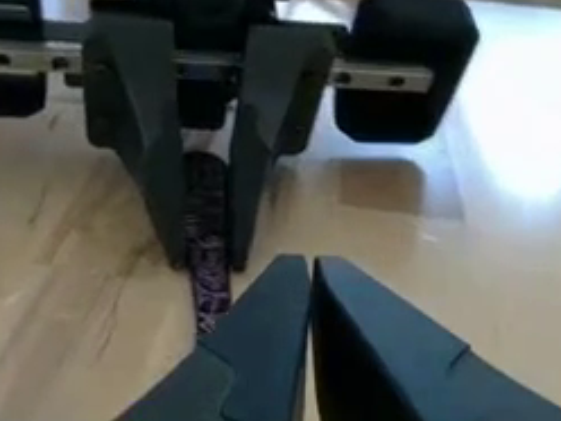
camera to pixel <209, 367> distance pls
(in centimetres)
It's roughly 7.0 cm from the lens.
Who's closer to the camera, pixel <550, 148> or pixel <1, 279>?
Pixel <1, 279> is closer.
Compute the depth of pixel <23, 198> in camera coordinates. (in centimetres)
Pixel <23, 198> sits about 23.8 cm away.
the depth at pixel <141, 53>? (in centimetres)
About 22.9 cm.
